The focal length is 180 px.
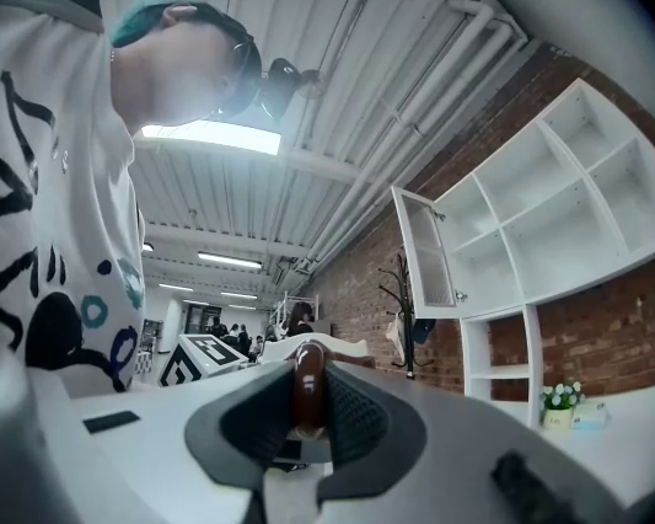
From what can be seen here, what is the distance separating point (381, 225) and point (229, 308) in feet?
14.006

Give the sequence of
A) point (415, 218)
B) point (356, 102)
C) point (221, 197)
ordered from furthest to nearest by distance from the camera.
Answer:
point (221, 197) > point (356, 102) > point (415, 218)

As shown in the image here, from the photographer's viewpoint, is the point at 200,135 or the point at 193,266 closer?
the point at 200,135

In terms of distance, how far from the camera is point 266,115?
137.4cm

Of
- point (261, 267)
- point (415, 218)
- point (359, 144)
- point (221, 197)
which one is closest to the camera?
point (415, 218)

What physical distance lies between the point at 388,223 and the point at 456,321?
1188 mm

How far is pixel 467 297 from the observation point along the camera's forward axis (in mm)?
788

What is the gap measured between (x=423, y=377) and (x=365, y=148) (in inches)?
82.28

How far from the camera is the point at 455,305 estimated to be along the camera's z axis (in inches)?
29.09

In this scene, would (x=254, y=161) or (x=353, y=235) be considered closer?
(x=254, y=161)

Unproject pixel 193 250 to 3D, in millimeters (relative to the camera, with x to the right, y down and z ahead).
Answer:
(-2803, -279, 3329)

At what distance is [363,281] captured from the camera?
219.2 cm

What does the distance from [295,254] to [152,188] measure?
260.3cm

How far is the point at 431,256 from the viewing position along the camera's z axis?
805 millimetres

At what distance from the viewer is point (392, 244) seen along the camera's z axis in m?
1.816

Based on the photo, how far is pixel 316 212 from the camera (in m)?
2.661

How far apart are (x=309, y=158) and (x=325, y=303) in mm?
2254

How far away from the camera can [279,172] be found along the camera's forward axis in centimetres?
200.8

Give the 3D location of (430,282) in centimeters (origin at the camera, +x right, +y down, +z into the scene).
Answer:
(43.5, 8.1, 73.6)

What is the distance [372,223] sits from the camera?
2.212 m

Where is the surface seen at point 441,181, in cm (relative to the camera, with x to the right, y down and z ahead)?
(90.9, -63.9, 131.8)

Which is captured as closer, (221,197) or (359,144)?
(359,144)

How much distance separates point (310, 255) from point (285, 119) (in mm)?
1997
